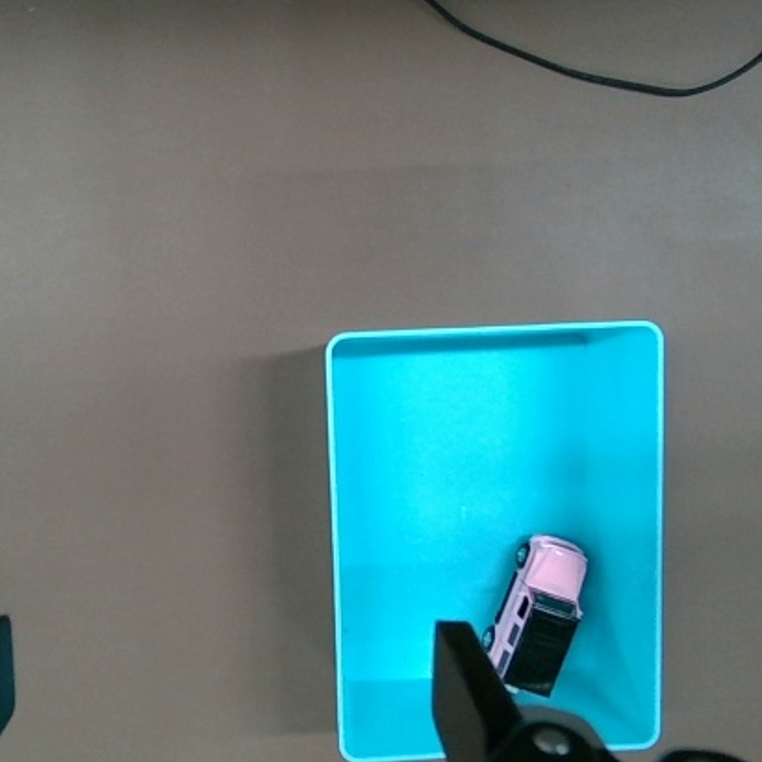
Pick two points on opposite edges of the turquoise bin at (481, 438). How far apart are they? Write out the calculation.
Physical span ≈ 23.5 cm
Opposite edges: (334, 547), (660, 537)
Apparent span = sqrt((660 - 334)^2 + (547 - 537)^2) = 326 px
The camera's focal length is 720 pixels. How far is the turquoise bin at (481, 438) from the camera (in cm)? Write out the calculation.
Depth = focal length * physical span / apparent span = 720 * 23.5 / 326 = 51.9 cm
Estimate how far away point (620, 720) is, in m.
0.524
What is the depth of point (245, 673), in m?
0.583
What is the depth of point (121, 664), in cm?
58.2
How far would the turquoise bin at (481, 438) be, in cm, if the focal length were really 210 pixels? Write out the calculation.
Depth = focal length * physical span / apparent span = 210 * 23.5 / 326 = 15.1 cm
